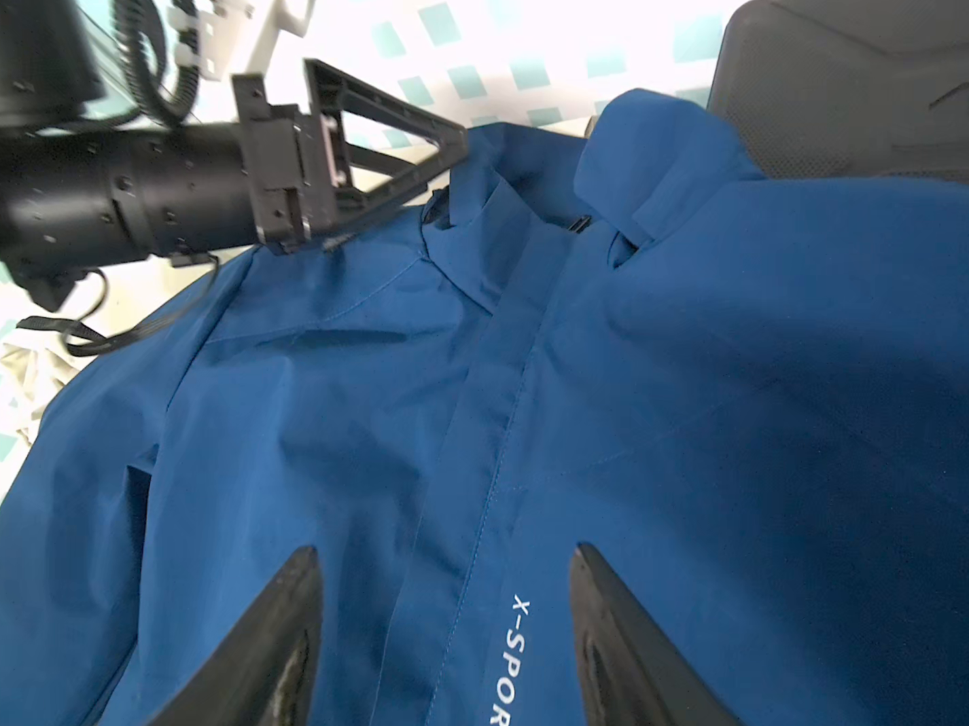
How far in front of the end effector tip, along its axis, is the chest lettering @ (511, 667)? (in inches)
~1.7 inches
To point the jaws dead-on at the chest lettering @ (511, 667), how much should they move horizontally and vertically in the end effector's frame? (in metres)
right: 0.025 metres, down: 0.107 metres
